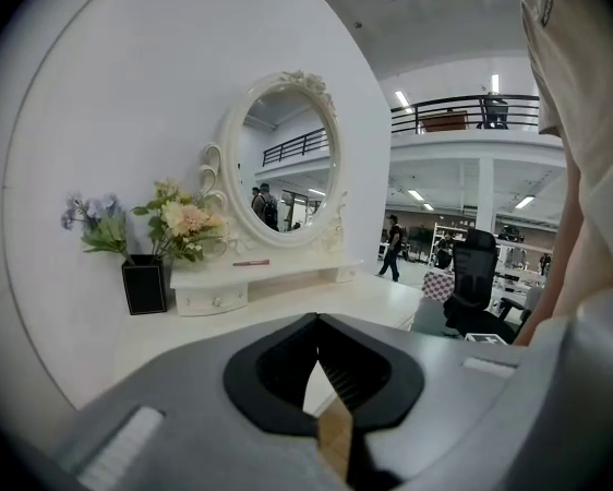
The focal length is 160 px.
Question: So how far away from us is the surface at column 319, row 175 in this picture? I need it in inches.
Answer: 29 in.

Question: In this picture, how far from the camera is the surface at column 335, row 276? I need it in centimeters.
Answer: 70 cm.

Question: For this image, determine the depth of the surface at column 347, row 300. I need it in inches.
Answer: 22 in.

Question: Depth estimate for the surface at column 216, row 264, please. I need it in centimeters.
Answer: 45 cm.

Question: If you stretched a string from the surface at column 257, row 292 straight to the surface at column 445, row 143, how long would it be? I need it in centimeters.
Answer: 367 cm.

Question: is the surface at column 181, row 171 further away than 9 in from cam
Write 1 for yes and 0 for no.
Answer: 1

